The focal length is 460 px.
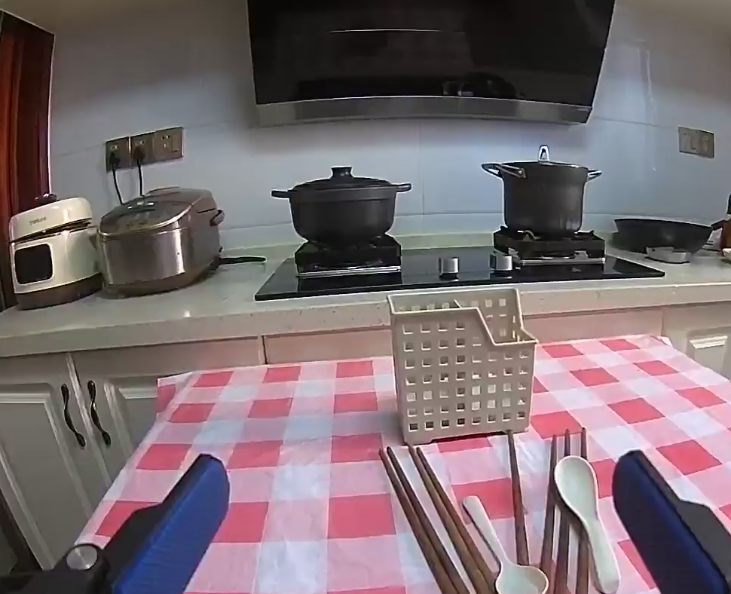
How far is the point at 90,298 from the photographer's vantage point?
96.6 cm

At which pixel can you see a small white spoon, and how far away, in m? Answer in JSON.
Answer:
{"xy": [521, 586], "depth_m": 0.249}

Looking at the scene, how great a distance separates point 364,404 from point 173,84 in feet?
3.62

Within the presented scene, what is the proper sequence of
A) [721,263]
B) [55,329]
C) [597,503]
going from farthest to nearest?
[721,263] → [55,329] → [597,503]

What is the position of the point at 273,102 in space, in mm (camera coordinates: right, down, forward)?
(-240, -490, 1095)

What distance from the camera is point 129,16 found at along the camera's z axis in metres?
1.10

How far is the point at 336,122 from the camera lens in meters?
1.22

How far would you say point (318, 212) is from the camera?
920mm

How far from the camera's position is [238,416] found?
1.878 feet

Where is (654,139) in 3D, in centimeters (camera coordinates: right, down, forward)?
(92.4, -53.7, 124.9)

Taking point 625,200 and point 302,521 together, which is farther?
point 625,200

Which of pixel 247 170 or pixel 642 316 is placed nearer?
pixel 642 316

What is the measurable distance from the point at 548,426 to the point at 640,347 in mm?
338

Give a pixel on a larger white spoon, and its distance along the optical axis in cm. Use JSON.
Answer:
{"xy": [588, 518], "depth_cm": 30.5}

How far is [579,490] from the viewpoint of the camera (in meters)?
0.34

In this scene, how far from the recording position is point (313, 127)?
4.006 feet

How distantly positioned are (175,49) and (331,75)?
20.29 inches

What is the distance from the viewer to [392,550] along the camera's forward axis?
32.1cm

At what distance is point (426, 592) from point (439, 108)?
1117 millimetres

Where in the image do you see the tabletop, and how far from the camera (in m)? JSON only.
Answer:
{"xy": [289, 473], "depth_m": 0.437}

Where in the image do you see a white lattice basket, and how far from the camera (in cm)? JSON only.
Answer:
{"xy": [462, 375], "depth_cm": 45.9}

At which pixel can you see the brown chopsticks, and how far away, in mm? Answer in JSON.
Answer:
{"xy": [436, 542], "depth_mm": 321}
